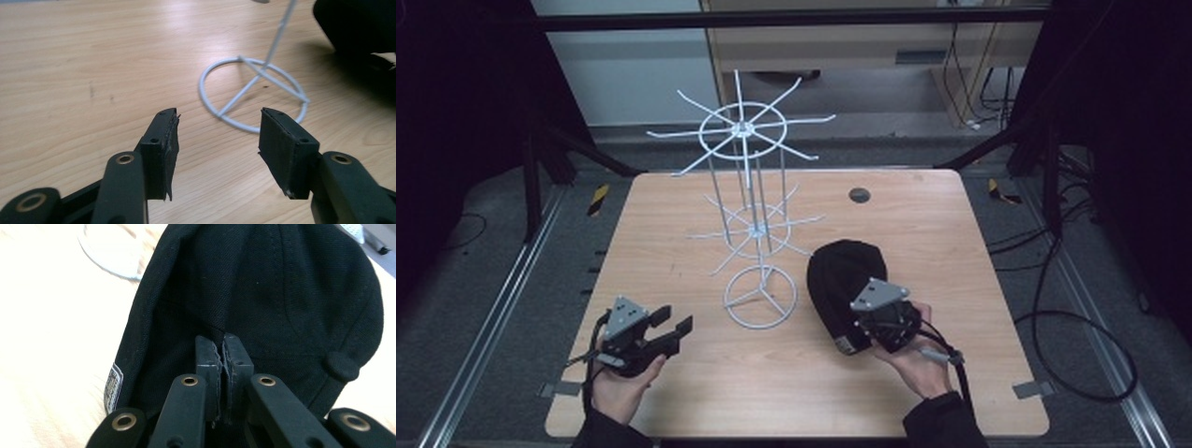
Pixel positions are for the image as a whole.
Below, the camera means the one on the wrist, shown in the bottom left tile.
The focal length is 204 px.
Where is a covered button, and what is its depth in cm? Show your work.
Position in the image: (342, 366)
Edges: (325, 356), (356, 377)
Size in pixels = √((356 - 325)² + (377 - 356)²) = 37 px
Actual size ≈ 2.8 cm
Depth = focal length · actual size / size in pixels = 204 · 2.8 / 37 = 15.4 cm
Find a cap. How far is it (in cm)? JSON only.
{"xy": [262, 285], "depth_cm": 12.8}
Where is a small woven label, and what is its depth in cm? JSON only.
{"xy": [112, 387], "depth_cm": 12.1}
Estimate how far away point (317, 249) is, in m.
0.137
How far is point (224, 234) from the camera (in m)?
0.099
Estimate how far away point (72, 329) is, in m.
0.176
